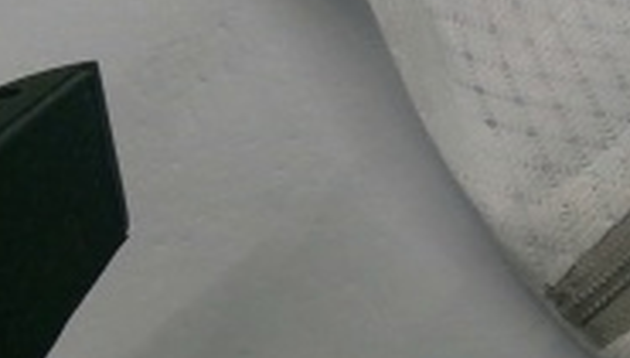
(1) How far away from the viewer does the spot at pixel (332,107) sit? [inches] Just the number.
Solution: 5.7
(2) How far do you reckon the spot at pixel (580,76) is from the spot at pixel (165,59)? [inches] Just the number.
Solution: 3.3
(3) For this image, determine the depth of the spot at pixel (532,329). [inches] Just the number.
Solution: 5.1
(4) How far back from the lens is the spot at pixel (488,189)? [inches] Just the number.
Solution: 5.4
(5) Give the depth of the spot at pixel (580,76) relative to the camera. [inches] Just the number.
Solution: 5.5
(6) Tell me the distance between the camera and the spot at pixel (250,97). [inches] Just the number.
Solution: 5.9
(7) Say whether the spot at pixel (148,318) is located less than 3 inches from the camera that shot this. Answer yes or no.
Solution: no
